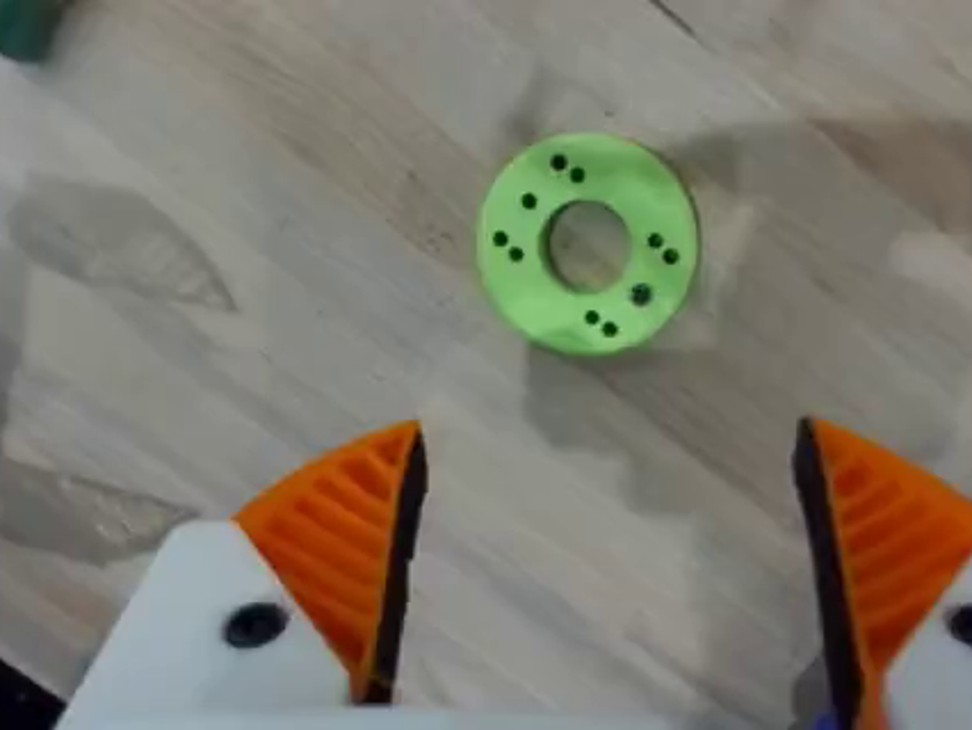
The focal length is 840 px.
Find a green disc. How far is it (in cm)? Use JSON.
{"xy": [578, 167], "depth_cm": 32.6}
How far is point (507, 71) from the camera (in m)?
0.337
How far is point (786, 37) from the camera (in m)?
0.324
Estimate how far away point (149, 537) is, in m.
0.408
